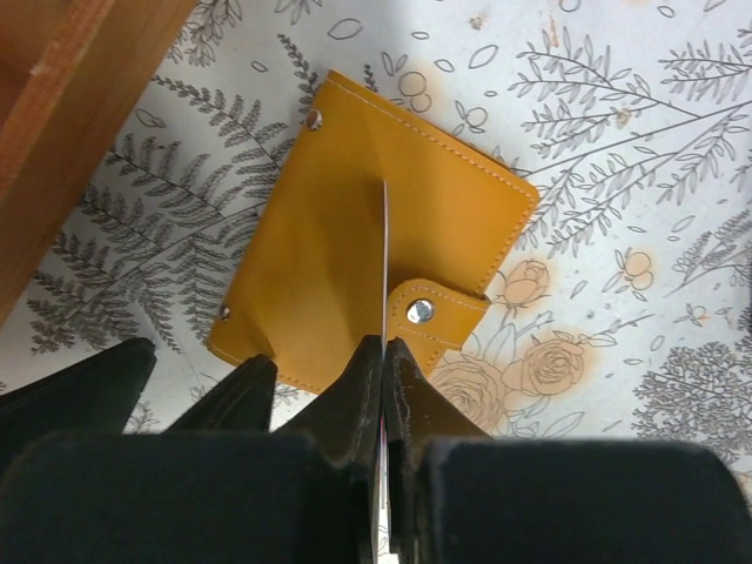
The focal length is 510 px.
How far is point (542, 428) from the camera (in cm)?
21.9
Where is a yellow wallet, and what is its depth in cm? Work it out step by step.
Position in the image: (301, 311)
Edge pixels: (312, 391), (436, 128)
Span in pixels = √((436 − 312)² + (391 − 128)²) = 291 px
Actual span ≈ 10.1 cm
Distance from the camera = focal length × actual span ÷ span in pixels = 510 × 10.1 ÷ 291 = 17.7 cm
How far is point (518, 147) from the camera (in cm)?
17.6
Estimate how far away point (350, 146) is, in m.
0.16
